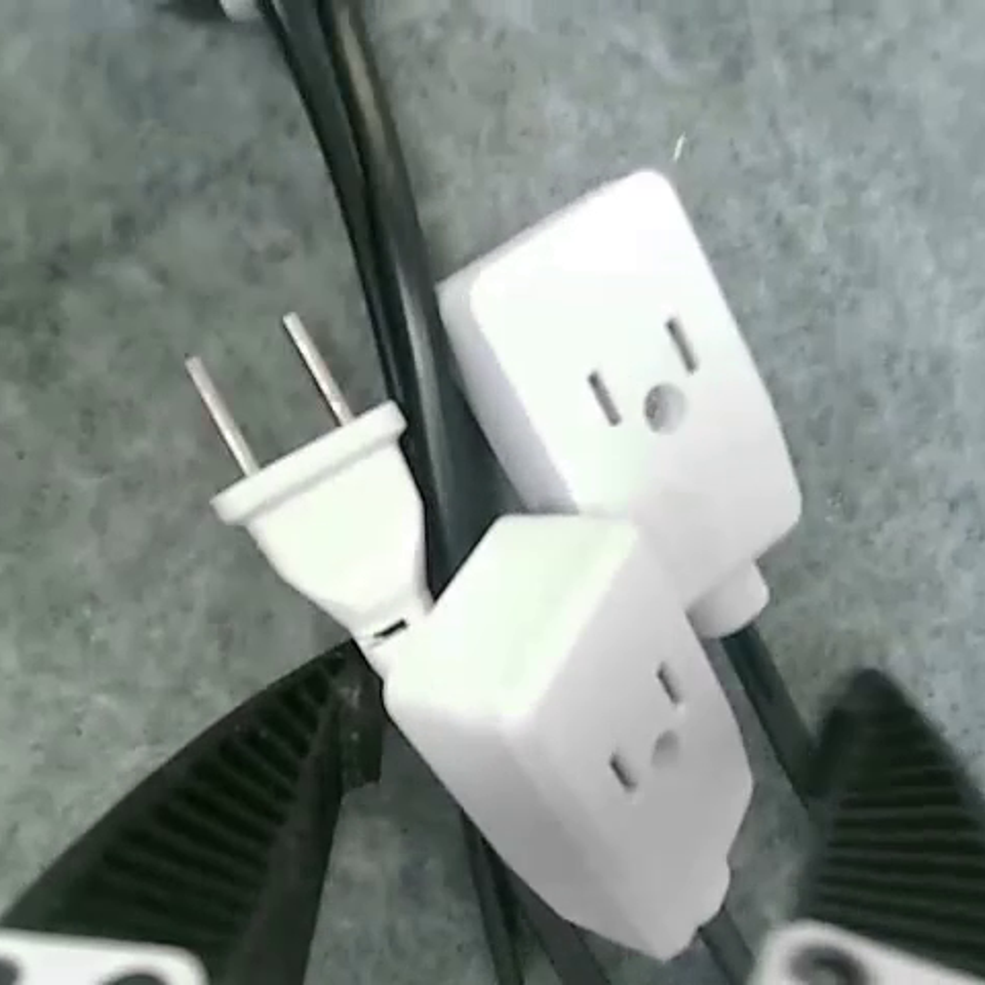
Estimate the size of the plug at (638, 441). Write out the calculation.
Real size: about 5.6 cm
Edges: (540, 224), (726, 633)
Apparent size = sqrt((726 - 540)^2 + (633 - 224)^2) = 449 px
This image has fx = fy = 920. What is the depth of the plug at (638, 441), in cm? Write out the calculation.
Distance = focal length * real size / apparent size = 920 * 5.6 / 449 = 11.5 cm
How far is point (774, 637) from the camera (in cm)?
14.0
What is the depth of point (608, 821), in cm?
9.5
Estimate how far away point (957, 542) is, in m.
0.149
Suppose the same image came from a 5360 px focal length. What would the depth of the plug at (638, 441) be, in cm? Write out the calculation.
Distance = focal length * real size / apparent size = 5360 * 5.6 / 449 = 66.9 cm
